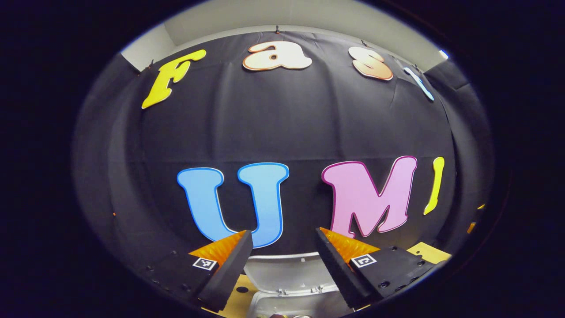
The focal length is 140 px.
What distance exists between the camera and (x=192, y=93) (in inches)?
13.59

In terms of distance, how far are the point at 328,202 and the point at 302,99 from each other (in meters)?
0.326

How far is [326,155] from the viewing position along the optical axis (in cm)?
34.9

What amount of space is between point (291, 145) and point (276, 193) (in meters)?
0.140

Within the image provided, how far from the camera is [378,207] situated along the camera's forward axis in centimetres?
34.3

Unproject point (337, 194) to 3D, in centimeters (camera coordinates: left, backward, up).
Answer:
(-14.5, -34.6, -9.5)

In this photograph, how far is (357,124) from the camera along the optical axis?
344mm

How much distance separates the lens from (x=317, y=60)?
0.351 metres

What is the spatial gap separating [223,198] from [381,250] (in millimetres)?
372

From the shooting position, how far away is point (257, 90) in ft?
1.145

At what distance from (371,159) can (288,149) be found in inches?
9.32

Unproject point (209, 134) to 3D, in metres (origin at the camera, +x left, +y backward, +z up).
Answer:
(0.201, -0.346, 0.088)

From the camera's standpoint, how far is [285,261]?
362 millimetres

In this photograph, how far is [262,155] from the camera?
0.349m

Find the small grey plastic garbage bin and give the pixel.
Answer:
[291, 304]
